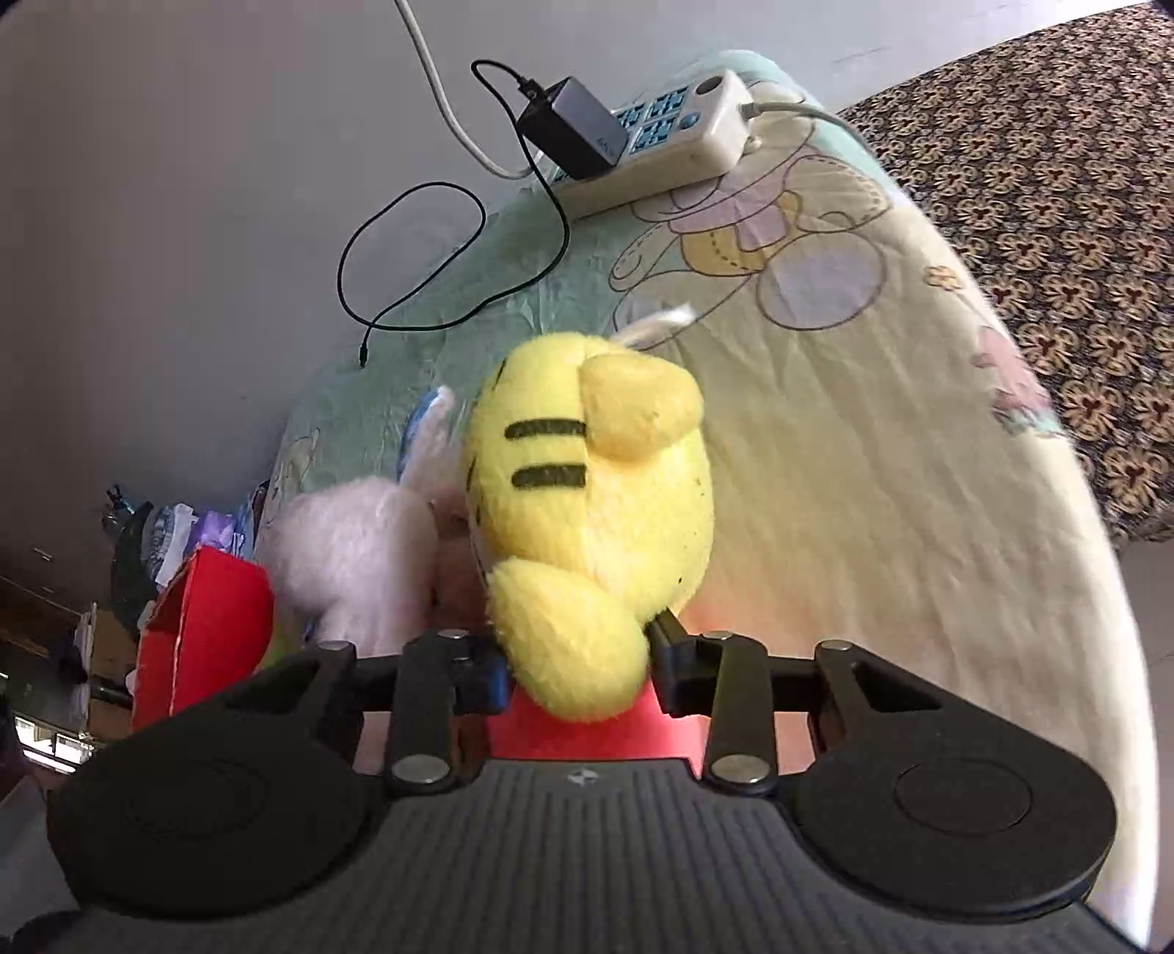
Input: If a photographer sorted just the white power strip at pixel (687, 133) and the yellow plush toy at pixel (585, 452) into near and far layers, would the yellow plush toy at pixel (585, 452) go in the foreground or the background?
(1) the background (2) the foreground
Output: 2
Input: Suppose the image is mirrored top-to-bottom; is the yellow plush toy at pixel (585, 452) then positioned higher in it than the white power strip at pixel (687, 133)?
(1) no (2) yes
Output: 2
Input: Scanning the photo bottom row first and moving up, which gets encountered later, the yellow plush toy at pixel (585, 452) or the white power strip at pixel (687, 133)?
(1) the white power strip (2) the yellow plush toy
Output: 1
